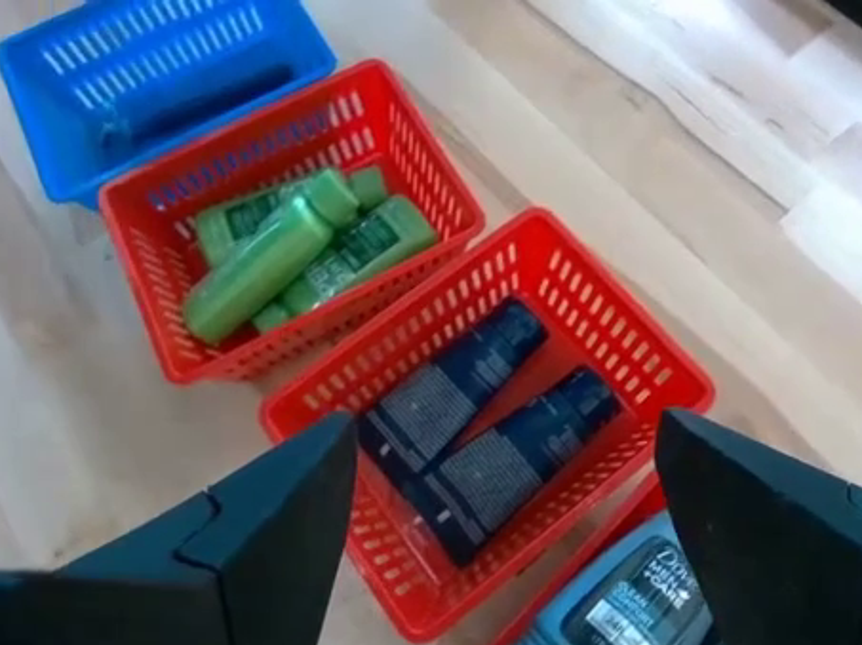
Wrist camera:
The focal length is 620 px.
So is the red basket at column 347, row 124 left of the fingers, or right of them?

left

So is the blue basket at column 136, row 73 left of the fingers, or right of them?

left

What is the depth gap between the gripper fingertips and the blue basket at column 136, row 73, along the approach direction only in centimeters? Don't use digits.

twenty-nine centimetres

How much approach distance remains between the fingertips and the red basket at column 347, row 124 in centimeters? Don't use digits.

twenty-five centimetres

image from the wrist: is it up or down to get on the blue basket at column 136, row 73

up

